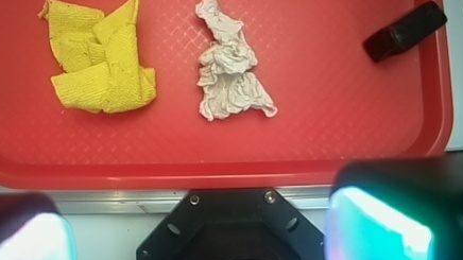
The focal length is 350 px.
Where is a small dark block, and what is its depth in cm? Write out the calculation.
Pixel: (406, 31)
Edge pixels: (369, 55), (442, 10)
Apparent size = sqrt((442 - 369)^2 + (55 - 10)^2) = 86 px
Physical size: about 6.4 cm
Depth = focal length * physical size / apparent size = 350 * 6.4 / 86 = 26.0 cm
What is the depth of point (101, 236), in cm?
28.7
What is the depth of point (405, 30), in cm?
26.0
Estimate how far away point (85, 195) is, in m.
0.29
